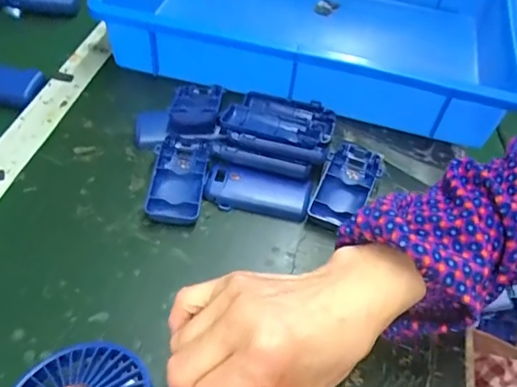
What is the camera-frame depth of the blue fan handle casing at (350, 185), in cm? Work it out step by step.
Opposite edges: (364, 148), (331, 227)
Real size parallel to the image plane ≈ 8.1 cm
Size in pixels = sqrt((364 - 331)^2 + (227 - 148)^2) = 86 px
Focal length ≈ 480 px
Depth = focal length * real size / size in pixels = 480 * 8.1 / 86 = 45.2 cm
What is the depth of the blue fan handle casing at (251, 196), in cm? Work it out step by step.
Opposite edges: (206, 182), (309, 202)
Real size parallel to the image plane ≈ 9.4 cm
Size in pixels = sqrt((309 - 206)^2 + (202 - 182)^2) = 105 px
Depth = focal length * real size / size in pixels = 480 * 9.4 / 105 = 43.0 cm
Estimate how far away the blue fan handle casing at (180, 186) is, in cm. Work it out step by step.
Opposite edges: (184, 140), (166, 223)
Real size parallel to the image plane ≈ 7.6 cm
Size in pixels = sqrt((184 - 166)^2 + (223 - 140)^2) = 85 px
Depth = focal length * real size / size in pixels = 480 * 7.6 / 85 = 42.9 cm
